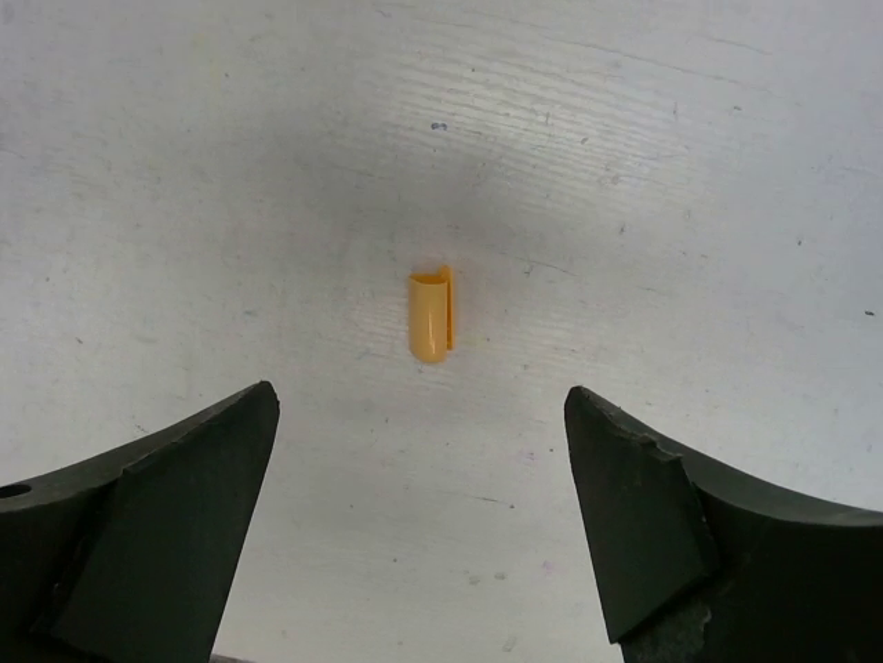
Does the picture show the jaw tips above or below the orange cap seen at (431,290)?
below
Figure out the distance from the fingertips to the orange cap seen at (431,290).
about 10 centimeters
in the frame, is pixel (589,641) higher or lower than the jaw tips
lower
